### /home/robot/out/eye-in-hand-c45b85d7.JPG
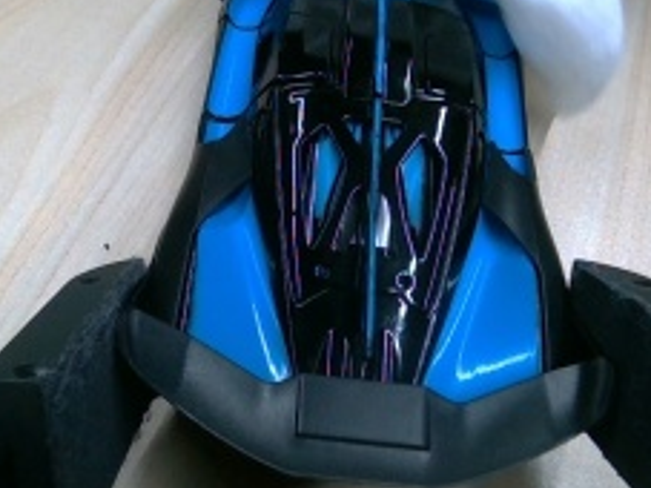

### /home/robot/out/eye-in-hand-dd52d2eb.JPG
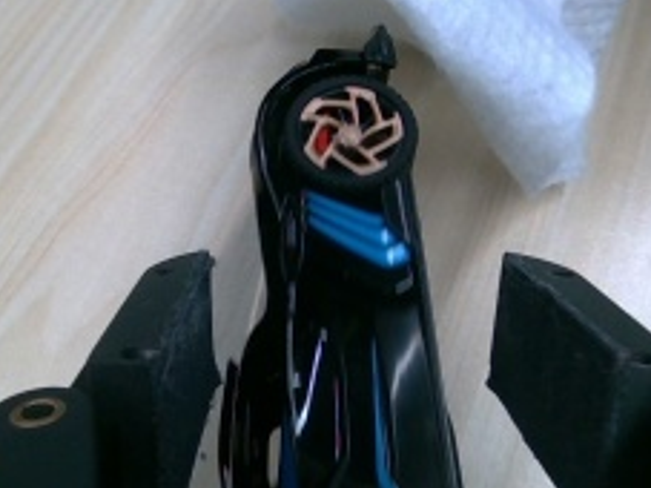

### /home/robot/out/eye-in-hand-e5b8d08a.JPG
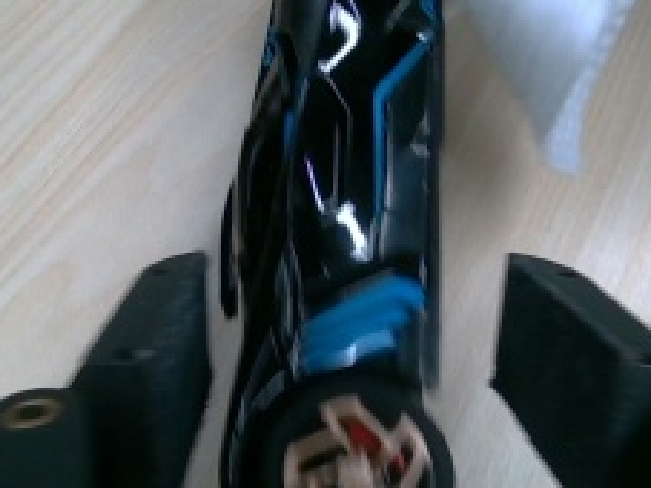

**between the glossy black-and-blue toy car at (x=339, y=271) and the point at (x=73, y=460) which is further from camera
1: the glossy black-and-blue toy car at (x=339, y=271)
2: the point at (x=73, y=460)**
1

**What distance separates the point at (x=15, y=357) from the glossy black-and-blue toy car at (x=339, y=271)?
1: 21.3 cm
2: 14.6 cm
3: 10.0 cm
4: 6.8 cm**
3

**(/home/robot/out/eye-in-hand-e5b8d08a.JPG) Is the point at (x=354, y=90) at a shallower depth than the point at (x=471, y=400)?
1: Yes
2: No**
1

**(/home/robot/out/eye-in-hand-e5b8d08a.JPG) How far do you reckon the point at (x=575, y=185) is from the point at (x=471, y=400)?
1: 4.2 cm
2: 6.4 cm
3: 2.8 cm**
2

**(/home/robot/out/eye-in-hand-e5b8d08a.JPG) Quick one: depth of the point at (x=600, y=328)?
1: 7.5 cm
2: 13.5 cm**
1

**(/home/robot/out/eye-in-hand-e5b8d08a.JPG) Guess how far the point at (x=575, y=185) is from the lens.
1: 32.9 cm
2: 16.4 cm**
2

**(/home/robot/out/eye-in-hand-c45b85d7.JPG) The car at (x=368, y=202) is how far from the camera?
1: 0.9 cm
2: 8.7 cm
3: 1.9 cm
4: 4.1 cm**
2

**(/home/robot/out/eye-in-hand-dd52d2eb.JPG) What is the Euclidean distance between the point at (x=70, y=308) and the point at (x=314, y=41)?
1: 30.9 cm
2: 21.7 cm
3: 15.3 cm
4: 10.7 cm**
4

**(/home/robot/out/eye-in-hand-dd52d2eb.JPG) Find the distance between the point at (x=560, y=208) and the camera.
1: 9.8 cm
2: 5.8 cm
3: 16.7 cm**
3

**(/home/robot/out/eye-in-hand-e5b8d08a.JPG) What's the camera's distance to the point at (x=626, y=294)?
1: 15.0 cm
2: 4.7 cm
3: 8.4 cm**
1

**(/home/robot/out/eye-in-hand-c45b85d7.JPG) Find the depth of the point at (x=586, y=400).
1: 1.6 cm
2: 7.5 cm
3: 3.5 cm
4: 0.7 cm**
2

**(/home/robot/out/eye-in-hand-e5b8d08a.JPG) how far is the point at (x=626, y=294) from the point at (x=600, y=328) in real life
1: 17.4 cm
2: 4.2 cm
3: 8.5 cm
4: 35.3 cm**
3

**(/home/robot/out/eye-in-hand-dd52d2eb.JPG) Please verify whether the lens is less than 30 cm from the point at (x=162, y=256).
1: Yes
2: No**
1

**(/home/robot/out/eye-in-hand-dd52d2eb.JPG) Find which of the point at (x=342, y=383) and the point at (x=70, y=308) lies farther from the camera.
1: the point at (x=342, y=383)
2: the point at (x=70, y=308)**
2

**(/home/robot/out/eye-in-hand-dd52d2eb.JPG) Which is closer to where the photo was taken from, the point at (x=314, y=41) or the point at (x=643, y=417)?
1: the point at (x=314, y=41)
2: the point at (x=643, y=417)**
2

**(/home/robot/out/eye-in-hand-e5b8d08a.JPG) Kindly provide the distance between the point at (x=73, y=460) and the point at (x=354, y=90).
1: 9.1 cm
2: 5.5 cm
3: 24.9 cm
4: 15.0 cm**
2

